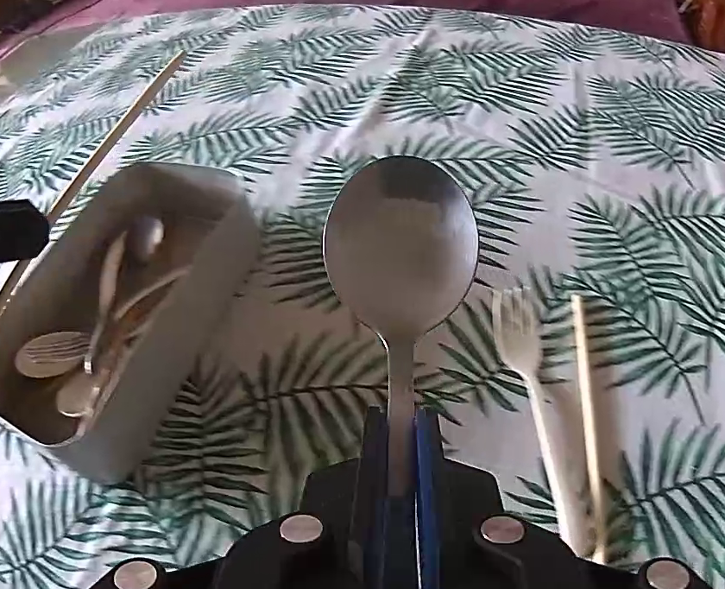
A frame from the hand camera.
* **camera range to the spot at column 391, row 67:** 51.7cm
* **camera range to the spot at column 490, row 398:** 27.6cm
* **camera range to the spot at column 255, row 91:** 52.1cm
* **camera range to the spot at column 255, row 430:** 28.0cm
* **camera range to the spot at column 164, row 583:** 6.8cm
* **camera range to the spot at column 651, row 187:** 36.7cm
